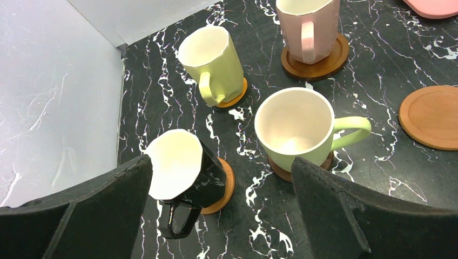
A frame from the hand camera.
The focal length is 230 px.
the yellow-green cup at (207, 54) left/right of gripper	left
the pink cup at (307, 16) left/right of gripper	right
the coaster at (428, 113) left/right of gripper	right
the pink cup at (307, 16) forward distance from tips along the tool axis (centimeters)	22
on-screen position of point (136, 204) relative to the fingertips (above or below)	below
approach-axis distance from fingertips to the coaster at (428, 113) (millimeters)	123
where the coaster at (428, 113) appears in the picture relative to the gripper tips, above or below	above
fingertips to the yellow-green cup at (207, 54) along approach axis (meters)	0.23
